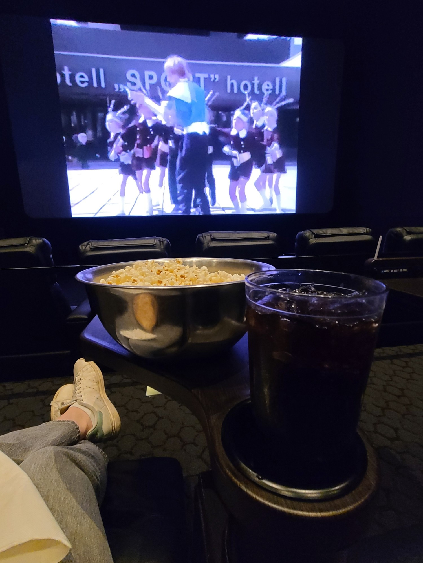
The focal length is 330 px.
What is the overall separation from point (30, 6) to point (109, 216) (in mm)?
2425

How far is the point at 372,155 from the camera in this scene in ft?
15.5

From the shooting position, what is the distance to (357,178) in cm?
491

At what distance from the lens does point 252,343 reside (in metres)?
0.43

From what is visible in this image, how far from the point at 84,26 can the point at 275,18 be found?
7.56ft

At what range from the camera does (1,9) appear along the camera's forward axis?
3656 mm

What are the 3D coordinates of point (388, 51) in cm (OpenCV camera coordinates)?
(234, -306, 436)

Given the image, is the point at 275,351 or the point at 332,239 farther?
the point at 332,239

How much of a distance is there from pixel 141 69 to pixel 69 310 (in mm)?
3382

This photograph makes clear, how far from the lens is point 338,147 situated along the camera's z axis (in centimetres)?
484

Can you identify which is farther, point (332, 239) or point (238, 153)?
point (238, 153)

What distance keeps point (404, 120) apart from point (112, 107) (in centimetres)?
386

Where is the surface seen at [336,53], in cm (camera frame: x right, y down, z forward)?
(167, -306, 440)

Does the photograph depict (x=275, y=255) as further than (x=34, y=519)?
Yes

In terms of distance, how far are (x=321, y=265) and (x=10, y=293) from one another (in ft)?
5.50

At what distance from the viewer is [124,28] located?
3.89 meters

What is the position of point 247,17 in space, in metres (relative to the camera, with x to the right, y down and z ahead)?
(0.45, -3.25, 4.04)

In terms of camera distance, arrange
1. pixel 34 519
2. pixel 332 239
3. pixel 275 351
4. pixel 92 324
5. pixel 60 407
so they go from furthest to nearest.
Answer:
pixel 332 239 > pixel 60 407 > pixel 92 324 > pixel 34 519 > pixel 275 351

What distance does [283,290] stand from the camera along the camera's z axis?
1.46ft

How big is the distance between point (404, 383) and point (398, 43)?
15.0ft

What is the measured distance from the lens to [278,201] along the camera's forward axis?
4.70m

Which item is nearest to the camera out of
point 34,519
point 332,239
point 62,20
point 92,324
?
point 34,519

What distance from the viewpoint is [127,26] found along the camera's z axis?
12.7 ft
